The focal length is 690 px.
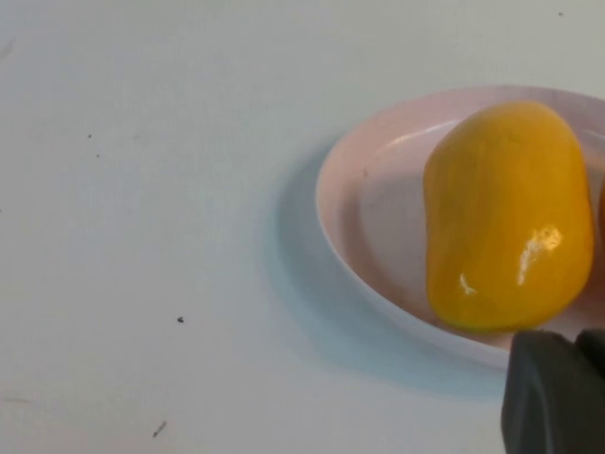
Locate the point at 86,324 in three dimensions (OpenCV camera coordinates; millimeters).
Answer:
(-90, 41, 288)

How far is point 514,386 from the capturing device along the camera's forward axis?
10.6 centimetres

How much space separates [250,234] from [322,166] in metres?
0.048

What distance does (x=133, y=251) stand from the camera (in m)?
0.322

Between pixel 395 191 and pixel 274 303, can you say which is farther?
pixel 395 191

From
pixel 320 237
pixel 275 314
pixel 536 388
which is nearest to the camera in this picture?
pixel 536 388

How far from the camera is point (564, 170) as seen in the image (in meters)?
0.264

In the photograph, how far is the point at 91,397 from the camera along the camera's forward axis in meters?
0.260

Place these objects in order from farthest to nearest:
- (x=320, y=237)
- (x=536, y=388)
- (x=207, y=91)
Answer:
(x=207, y=91)
(x=320, y=237)
(x=536, y=388)

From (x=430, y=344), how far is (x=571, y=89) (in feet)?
0.727

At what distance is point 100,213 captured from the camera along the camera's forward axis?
34.3cm

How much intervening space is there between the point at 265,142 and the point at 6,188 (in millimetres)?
138

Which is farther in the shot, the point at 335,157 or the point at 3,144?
the point at 3,144

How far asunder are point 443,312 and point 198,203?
0.148m

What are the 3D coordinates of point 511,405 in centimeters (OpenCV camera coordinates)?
(3.3, 2.8, 10.9)

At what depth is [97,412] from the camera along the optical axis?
255 mm

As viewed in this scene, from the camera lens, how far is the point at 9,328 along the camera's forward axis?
0.288 meters

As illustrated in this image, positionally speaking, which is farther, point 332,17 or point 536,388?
point 332,17

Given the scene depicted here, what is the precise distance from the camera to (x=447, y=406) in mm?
251

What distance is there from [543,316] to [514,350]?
14.7 cm

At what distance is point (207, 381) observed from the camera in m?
0.263

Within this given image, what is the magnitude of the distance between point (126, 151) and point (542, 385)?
327 mm

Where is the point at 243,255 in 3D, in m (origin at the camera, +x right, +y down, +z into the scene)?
(-0.027, 0.013, 0.316)
